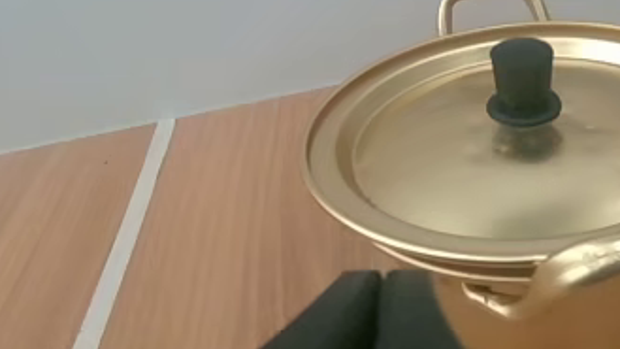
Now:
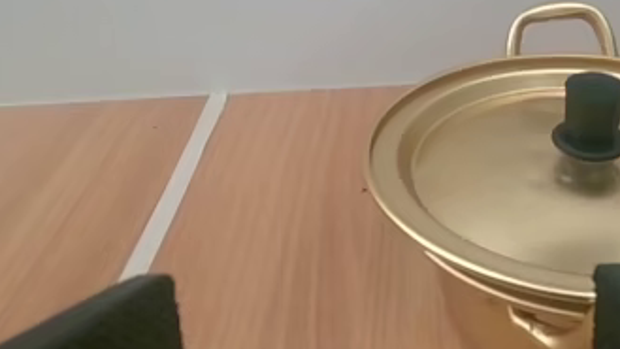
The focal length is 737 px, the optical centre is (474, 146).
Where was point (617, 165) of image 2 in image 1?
[554, 126]
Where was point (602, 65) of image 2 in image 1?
[530, 31]
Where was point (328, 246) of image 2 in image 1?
[291, 253]
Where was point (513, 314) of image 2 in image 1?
[467, 289]
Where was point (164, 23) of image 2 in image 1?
[98, 57]
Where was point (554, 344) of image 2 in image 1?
[509, 312]
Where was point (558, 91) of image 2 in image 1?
[488, 64]
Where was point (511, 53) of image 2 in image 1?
[443, 33]
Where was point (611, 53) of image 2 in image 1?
[542, 18]
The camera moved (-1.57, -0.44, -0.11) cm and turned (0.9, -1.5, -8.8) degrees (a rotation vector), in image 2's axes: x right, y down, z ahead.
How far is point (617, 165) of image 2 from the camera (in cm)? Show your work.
Match in image 1: (554, 126)
Lens distortion: small
With the camera's turn undone = (554, 126) rotated by (-0.9, 1.5, 8.8) degrees = (575, 151)
Parallax in x = 575 - 617 = -42 px
Pixels from centre = 575 - 474 = 101 px
Depth = (focal length * move right - pixels from centre * move ahead) / parallax = (737 * (-1.57) - 101 * (-0.11)) / (-42) = (-1157.09 - (-11.11)) / (-42) = -1145.98 / (-42) = 27.3 cm
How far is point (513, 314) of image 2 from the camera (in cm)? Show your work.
Match in image 1: (467, 289)
Lens distortion: small
With the camera's turn undone = (467, 289) rotated by (-0.9, 1.5, 8.8) degrees = (463, 300)
Parallax in x = 463 - 513 = -50 px
Pixels from centre = 463 - 474 = -11 px
Depth = (focal length * move right - pixels from centre * move ahead) / parallax = (737 * (-1.57) - (-11) * (-0.11)) / (-50) = (-1157.09 - 1.21) / (-50) = -1158.3 / (-50) = 23.2 cm
